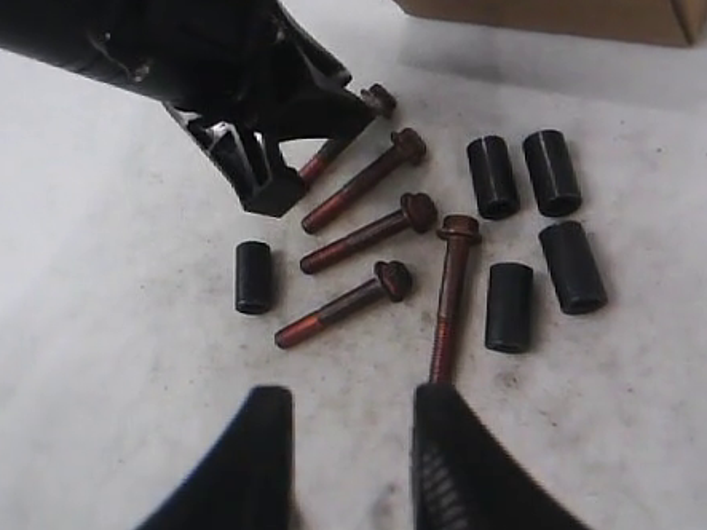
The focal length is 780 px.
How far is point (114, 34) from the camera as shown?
0.890 ft

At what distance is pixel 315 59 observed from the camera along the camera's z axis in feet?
1.176

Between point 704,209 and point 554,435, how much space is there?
4.06 inches

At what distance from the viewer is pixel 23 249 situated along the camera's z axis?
514mm

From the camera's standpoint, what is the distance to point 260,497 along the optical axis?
86mm

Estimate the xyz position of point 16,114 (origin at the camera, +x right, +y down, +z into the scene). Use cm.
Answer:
(-24.9, -11.2, 57.7)

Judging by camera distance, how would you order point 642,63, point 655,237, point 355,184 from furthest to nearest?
1. point 355,184
2. point 642,63
3. point 655,237

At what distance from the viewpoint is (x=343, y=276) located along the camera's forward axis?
37.6 centimetres

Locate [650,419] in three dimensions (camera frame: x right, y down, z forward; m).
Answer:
(0.107, 0.055, 0.286)

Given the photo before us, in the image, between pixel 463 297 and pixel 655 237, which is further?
pixel 463 297

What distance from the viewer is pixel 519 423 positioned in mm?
310

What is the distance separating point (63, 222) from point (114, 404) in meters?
0.140

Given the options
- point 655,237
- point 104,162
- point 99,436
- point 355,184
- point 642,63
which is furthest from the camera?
point 104,162

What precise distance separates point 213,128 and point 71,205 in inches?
8.89

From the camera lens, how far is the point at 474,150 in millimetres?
343

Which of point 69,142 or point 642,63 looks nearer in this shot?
point 642,63

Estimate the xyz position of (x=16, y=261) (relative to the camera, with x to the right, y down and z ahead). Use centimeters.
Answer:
(-22.0, -0.3, 51.4)

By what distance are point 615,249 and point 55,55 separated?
8.83 inches

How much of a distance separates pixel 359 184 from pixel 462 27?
96 millimetres

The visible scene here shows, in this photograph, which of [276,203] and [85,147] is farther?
[85,147]

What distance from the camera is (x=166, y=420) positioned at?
404mm

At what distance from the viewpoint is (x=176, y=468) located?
0.391 metres

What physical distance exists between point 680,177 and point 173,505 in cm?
27.5
